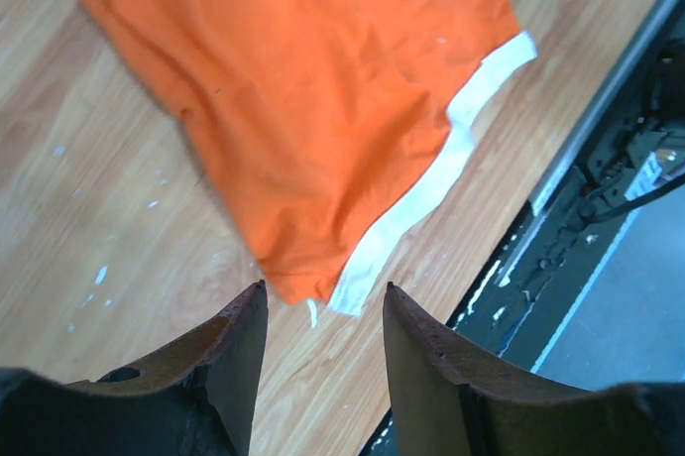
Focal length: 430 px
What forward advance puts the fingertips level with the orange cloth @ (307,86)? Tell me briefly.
Something like 98 millimetres.
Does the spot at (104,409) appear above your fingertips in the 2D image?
No.
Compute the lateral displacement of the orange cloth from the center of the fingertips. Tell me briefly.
Approximately 9 millimetres left.
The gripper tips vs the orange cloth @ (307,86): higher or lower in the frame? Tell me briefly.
In the frame, the gripper tips appear lower than the orange cloth @ (307,86).
